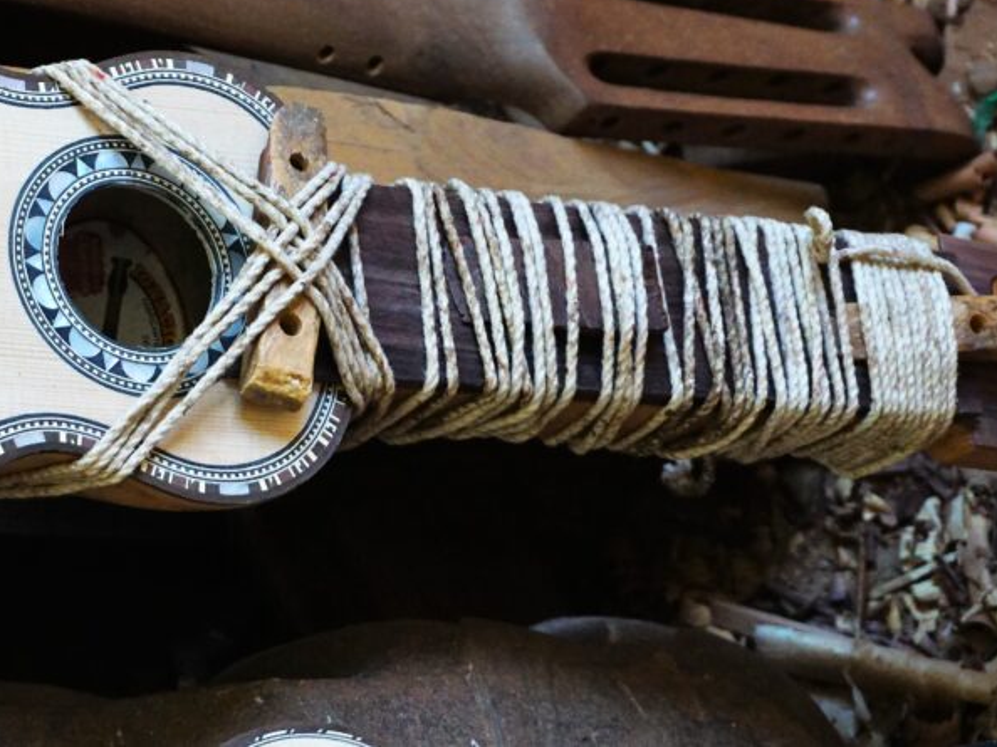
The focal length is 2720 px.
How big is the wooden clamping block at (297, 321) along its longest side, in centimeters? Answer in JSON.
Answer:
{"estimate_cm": 8.6}
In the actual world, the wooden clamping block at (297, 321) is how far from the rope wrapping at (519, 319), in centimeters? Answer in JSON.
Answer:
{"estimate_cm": 7.2}
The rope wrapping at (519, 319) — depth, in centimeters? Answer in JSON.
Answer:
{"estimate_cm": 80.2}
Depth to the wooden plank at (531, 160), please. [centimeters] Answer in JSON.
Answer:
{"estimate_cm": 93.9}
